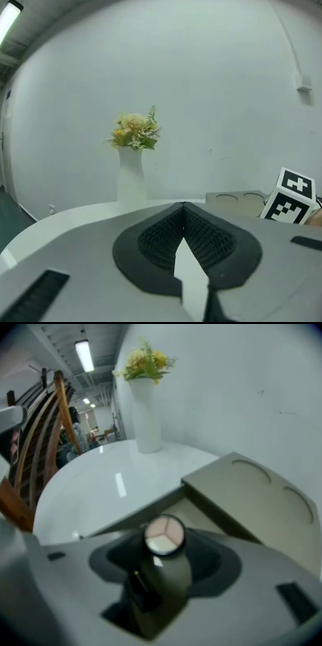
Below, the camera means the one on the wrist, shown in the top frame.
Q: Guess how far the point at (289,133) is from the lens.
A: Estimated at 14.5 in.
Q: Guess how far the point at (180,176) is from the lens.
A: Estimated at 21.7 in.
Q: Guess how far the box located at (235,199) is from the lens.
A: Estimated at 15.3 in.
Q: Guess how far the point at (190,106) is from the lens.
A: Estimated at 19.4 in.
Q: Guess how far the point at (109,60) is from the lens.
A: Estimated at 22.8 in.
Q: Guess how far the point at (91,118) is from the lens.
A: Estimated at 25.9 in.
